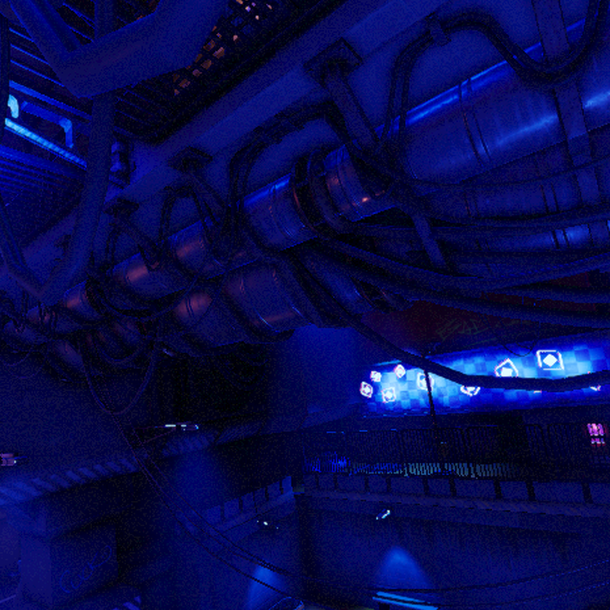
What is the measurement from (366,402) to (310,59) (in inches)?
886

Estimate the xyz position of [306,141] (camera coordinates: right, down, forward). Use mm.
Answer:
(-6, -1926, 5089)

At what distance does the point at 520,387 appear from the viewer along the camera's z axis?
14.4 ft

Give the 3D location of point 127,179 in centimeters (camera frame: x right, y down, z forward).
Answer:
(-226, -158, 527)

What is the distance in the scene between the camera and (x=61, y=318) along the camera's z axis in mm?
8608

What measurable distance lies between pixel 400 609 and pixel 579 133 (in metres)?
18.1

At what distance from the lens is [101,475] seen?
479 inches

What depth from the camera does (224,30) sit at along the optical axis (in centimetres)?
378

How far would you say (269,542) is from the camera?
16.9 m

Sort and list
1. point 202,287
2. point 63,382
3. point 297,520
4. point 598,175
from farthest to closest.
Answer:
point 297,520
point 63,382
point 202,287
point 598,175

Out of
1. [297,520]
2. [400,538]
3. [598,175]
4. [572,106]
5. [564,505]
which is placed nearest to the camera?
[572,106]

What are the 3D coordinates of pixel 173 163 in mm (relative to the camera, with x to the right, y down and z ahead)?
(-1531, -1621, 4841)

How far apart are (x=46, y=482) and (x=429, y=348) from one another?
14.4 metres

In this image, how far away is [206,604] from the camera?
540 inches

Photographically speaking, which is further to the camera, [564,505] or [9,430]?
[564,505]

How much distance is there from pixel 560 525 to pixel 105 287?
48.8 feet

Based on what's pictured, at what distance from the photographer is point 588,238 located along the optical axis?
4604 millimetres

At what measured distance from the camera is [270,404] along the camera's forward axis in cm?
2008

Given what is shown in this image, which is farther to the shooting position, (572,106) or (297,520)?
(297,520)

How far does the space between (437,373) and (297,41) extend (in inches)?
143

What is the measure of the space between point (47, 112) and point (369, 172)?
3633 millimetres

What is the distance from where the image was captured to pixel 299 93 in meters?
4.16

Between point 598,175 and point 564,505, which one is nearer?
point 598,175
